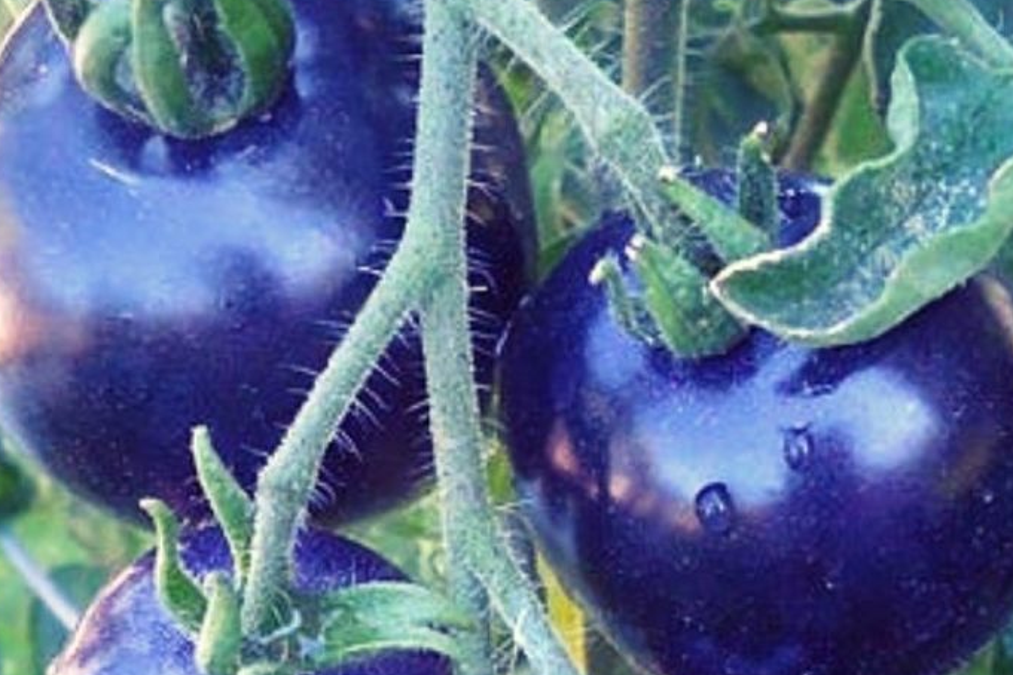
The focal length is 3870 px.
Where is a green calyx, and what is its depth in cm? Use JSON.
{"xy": [296, 616], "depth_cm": 28.2}
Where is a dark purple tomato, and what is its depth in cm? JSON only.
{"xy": [211, 244], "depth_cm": 29.7}
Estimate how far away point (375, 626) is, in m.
0.280
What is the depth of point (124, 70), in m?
0.297
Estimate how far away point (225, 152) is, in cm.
30.0
